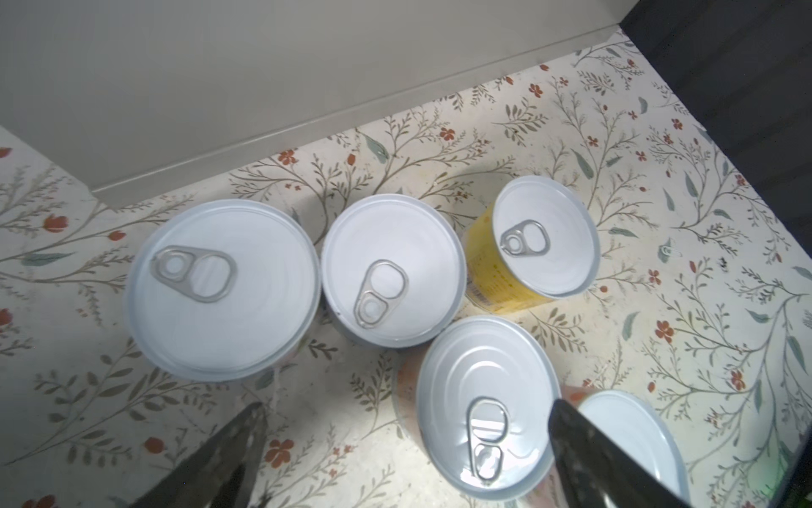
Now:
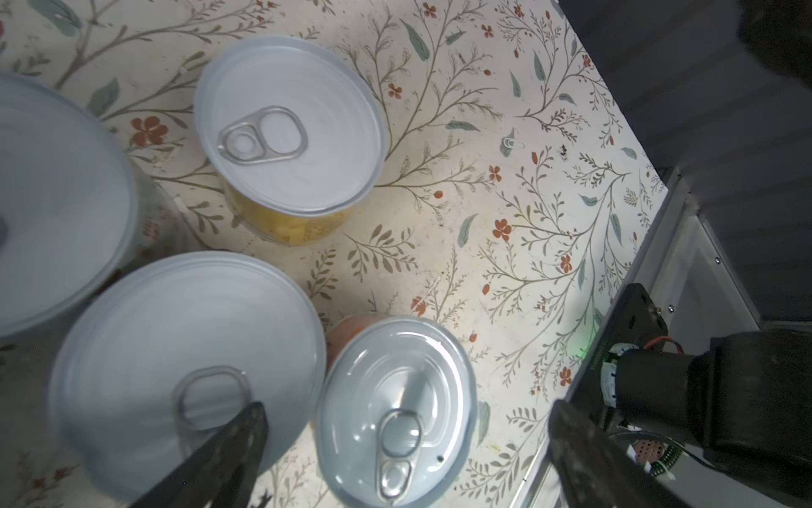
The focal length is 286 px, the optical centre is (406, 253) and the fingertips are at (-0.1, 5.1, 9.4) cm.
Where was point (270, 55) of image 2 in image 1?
[528, 187]
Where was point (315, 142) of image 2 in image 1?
[553, 245]
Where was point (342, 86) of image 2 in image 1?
[569, 210]
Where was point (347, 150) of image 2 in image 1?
[571, 254]
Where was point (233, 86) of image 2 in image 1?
[508, 206]
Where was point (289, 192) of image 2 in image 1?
[537, 278]
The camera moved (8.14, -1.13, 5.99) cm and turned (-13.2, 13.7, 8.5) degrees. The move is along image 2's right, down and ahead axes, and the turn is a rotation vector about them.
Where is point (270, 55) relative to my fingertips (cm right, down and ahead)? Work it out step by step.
Match in image 1: (528, 187)
Lens distortion: small
Without the rotation = (528, 187) rotated by (13.2, -13.7, -8.5) degrees = (444, 106)
Shift in x = 444 - 270 = 174 px
Pixels from centre = 444 - 406 = 38 px
Depth = (focal length * move right - pixels from centre * move ahead) / shift = (286 * 8.14 - 38 * 5.99) / 174 = (2328.04 - 227.62) / 174 = 2100.42 / 174 = 12.1 cm
Right of the camera: about -5.8 cm
Down from the camera: about -7.9 cm
Offset = (right, down, depth) - fingertips = (-5.8, -7.9, 12.1) - (-0.1, 5.1, 9.4) = (-5.7, -13.0, 2.7) cm
Between the fingers? no
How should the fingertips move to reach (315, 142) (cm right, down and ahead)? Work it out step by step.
Match in image 1: (553, 245)
Lens distortion: small
Without the rotation = (553, 245) rotated by (13.2, -13.7, -8.5) degrees = (471, 165)
Shift in x = 471 - 315 = 156 px
Pixels from centre = 471 - 406 = 65 px
Depth = (focal length * move right - pixels from centre * move ahead) / shift = (286 * 8.14 - 65 * 5.99) / 156 = (2328.04 - 389.35) / 156 = 1938.69 / 156 = 12.4 cm
Right of the camera: about -4.0 cm
Down from the camera: about -4.5 cm
Offset = (right, down, depth) - fingertips = (-4.0, -4.5, 12.4) - (-0.1, 5.1, 9.4) = (-3.9, -9.6, 3.0) cm
Between the fingers? no
